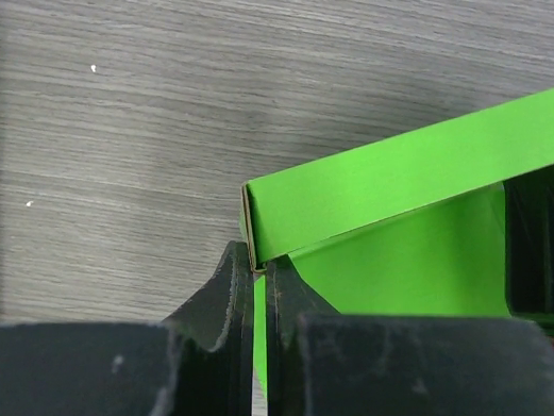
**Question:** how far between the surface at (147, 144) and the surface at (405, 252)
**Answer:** 5.4 inches.

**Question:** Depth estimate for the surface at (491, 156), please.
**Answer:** 5.0 inches.

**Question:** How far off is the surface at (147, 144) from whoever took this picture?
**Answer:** 7.9 inches.

